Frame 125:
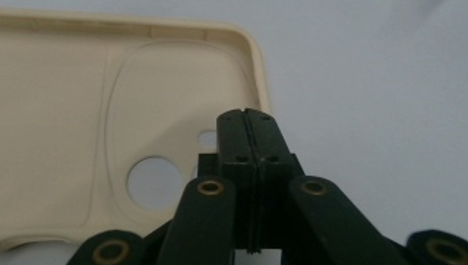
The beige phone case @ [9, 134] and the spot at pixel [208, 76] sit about 70 mm from each other.
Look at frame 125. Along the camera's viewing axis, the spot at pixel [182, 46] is 127 mm out.
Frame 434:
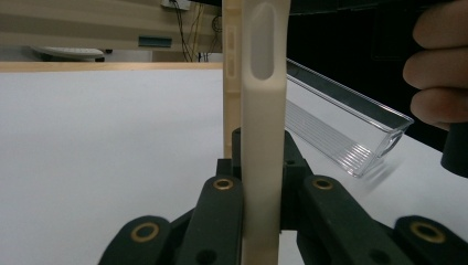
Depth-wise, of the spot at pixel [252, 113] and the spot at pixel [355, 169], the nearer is the spot at pixel [252, 113].
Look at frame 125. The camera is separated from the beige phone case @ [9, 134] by 93 mm.
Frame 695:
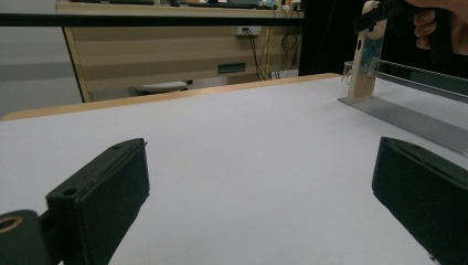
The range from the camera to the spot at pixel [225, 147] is 305 mm.
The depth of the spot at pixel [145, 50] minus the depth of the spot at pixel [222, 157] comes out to 1055 mm.
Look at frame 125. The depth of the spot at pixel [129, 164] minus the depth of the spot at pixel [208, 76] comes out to -25 mm.
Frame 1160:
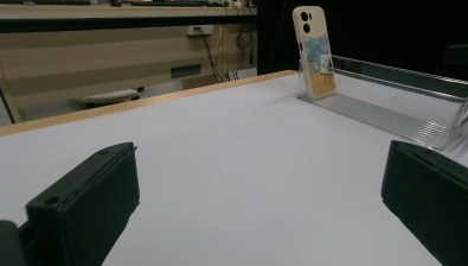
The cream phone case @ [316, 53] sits 484 mm from the camera.
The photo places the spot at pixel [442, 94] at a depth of 328 mm.
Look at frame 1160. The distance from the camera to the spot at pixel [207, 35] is 1628 mm.
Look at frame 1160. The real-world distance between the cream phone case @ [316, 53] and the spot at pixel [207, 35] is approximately 1275 mm.
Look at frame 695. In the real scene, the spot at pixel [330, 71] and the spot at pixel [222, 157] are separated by 1307 mm, point to point.
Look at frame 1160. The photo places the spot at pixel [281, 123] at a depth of 401 mm.
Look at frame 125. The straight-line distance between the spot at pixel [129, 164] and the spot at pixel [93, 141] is 14 mm.
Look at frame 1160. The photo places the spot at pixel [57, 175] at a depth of 271 mm.
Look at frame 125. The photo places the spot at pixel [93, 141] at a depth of 99 mm.
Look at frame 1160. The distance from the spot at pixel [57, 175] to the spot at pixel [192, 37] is 1445 mm.
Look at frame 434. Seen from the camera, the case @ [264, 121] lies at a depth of 66 mm.
